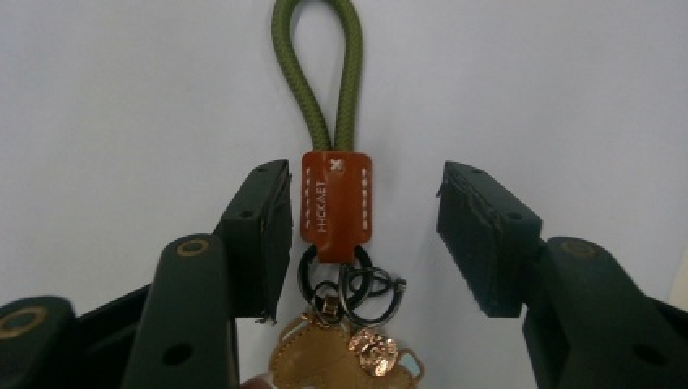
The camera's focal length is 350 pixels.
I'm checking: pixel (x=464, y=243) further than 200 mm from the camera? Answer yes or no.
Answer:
no
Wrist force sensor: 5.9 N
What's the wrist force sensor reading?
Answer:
The wrist force sensor reads 5.9 N.
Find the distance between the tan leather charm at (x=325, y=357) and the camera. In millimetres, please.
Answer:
around 128 mm
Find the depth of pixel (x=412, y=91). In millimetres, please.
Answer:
around 134 mm
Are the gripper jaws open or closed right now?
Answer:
The jaws are open, with a gap between them.
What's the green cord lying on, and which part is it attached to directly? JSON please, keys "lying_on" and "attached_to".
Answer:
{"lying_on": "white surface", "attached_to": "reddish-brown leather piece"}
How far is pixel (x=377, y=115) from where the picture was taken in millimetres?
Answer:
around 134 mm
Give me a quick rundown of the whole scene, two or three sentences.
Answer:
A keychain with a green cord loop, a brown leather piece and metal rings lies on a plain white surface. A tan charm with a shiny metallic ornament is at its lower end. Two dark gripper jaws sit on either side of it.
